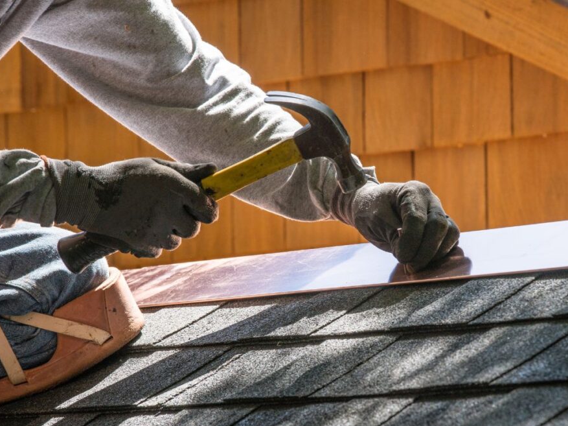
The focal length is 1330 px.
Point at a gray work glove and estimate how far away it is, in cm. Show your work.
Position in the image: (134, 201)
Opposite edges: (56, 192), (217, 210)
Size in pixels = √((217 - 56)² + (210 - 192)²) = 162 px
True size ≈ 16.6 cm
Depth = focal length × true size / size in pixels = 1330 × 16.6 / 162 = 136.3 cm
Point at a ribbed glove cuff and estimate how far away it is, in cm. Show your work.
Position in the image: (73, 192)
Opposite edges: (61, 161), (85, 229)
Size in pixels = √((85 - 61)² + (229 - 161)²) = 72 px
True size ≈ 7.4 cm
Depth = focal length × true size / size in pixels = 1330 × 7.4 / 72 = 136.7 cm
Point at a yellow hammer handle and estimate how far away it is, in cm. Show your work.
Position in the image: (252, 168)
Opposite edges: (205, 191), (297, 147)
Size in pixels = √((297 - 205)² + (191 - 147)²) = 102 px
True size ≈ 10.5 cm
Depth = focal length × true size / size in pixels = 1330 × 10.5 / 102 = 136.9 cm
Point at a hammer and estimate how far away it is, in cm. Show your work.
Position in the image: (253, 168)
Opposite edges: (62, 259), (343, 126)
Size in pixels = √((343 - 62)² + (259 - 126)²) = 311 px
True size ≈ 32.1 cm
Depth = focal length × true size / size in pixels = 1330 × 32.1 / 311 = 137.3 cm
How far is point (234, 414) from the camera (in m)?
1.265
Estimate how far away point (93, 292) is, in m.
1.480
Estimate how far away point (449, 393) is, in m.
1.166
